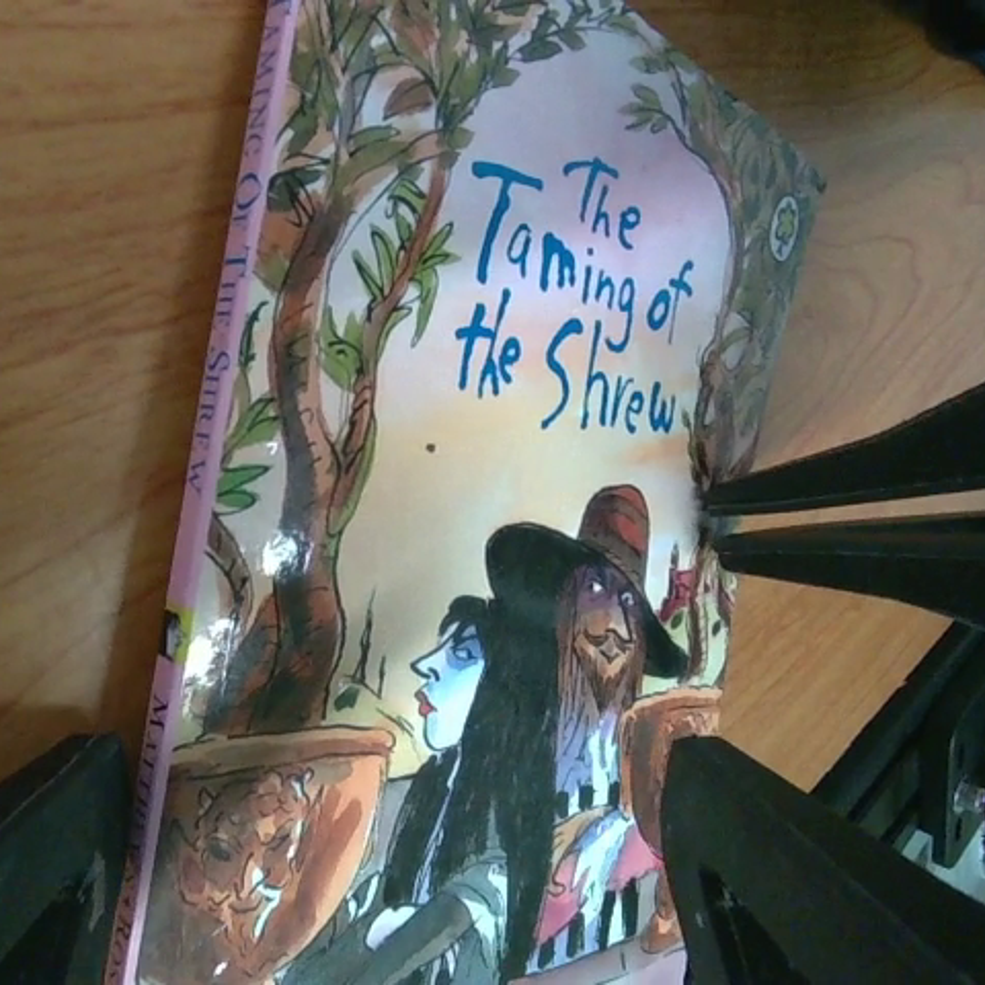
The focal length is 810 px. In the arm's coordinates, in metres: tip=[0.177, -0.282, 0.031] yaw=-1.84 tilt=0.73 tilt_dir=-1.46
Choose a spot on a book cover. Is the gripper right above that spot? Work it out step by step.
Book cover: at (516, 241)
Going straight down, the gripper lands at: (333, 746)
Offset right in the image ≈ 0.034 m
Offset up in the image ≈ 0.066 m
Image right, in the arm's axes = (cos(yaw), sin(yaw)) = (cos(-1.84), sin(-1.84)) = (-0.266, -0.964)
Image up, in the arm's axes = (-sin(yaw), cos(yaw)) = (0.964, -0.266)
Move = offset right × image right + offset up × image up = 0.034 × (-0.266, -0.964) + 0.066 × (0.964, -0.266) = (0.055, -0.050) m
Target = tip + move = (0.177, -0.282) + (0.055, -0.050) = (0.232, -0.332) m
Length of the move = √(0.055² + (-0.050)²) = 0.074 m
Lined up (within 0.02 m)? 0.074 ≥ 0.02, so no
